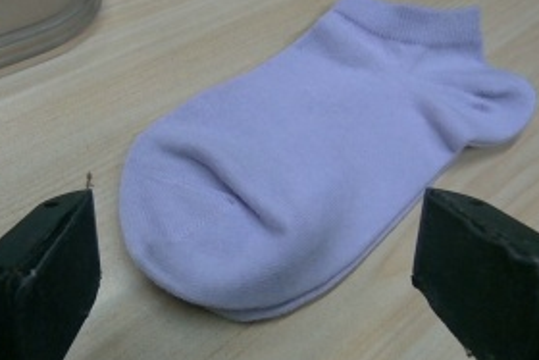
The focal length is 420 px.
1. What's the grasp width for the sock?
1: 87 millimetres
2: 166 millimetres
1
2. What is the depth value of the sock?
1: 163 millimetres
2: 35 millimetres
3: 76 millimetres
1
